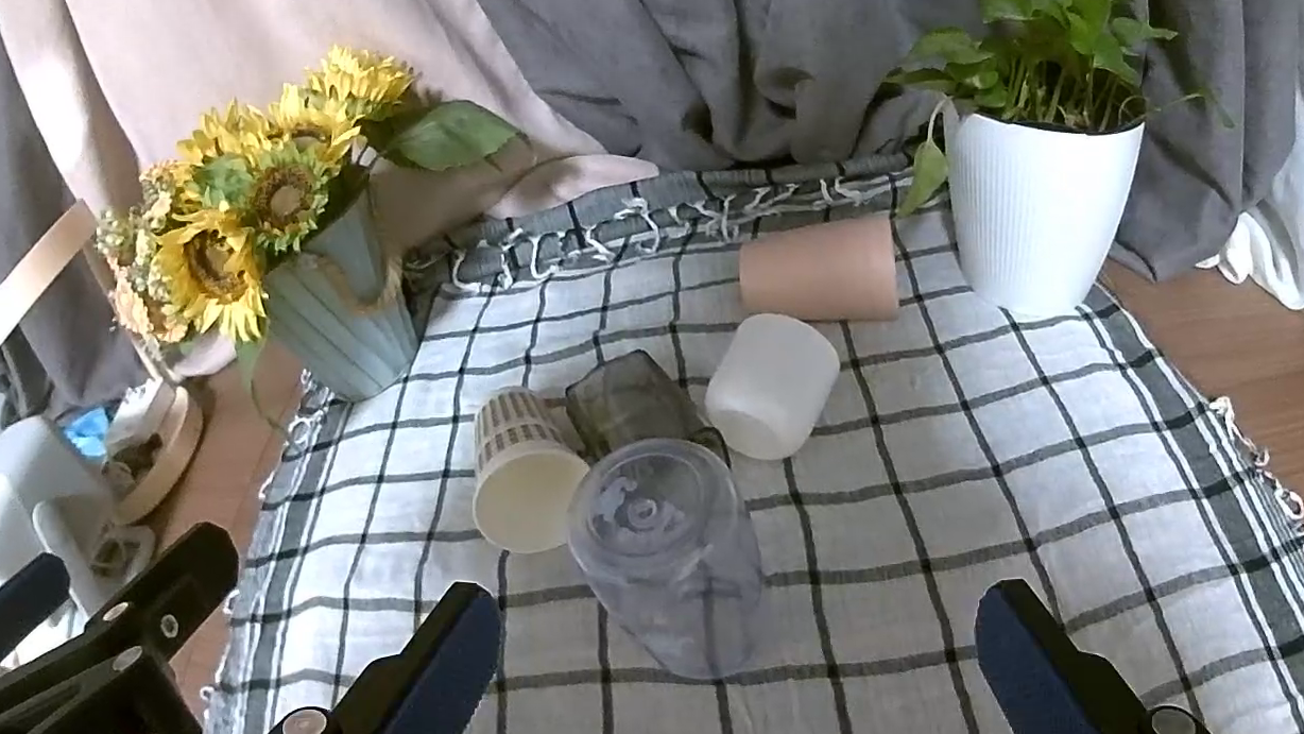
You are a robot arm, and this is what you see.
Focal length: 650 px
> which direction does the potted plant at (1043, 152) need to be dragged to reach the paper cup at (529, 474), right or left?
Left
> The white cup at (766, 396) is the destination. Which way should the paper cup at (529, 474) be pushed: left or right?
Right
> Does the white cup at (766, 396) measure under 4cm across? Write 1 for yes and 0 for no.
0
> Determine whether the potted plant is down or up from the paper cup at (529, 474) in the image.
Up
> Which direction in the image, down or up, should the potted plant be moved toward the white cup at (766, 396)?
Down
